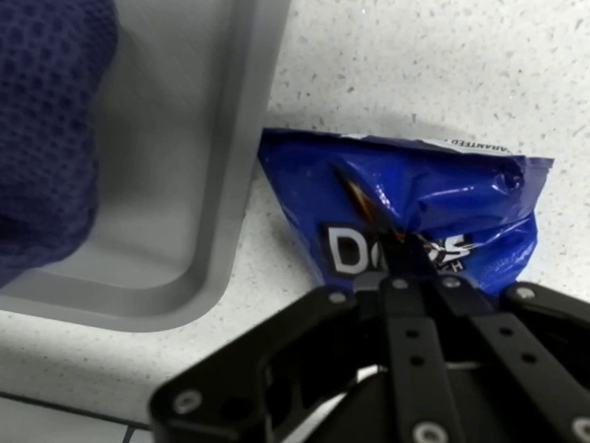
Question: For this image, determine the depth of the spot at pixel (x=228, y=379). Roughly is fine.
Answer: 91 millimetres.

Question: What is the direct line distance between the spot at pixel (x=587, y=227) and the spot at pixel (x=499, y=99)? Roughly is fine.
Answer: 88 millimetres.

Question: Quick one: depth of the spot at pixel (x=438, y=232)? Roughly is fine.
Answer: 167 millimetres.

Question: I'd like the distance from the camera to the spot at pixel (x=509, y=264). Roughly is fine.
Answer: 179 millimetres.

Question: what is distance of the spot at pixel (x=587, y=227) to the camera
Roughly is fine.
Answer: 216 millimetres.

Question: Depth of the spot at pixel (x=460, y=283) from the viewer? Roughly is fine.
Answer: 123 millimetres.

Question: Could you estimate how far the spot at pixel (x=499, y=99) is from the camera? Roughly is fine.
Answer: 181 millimetres.

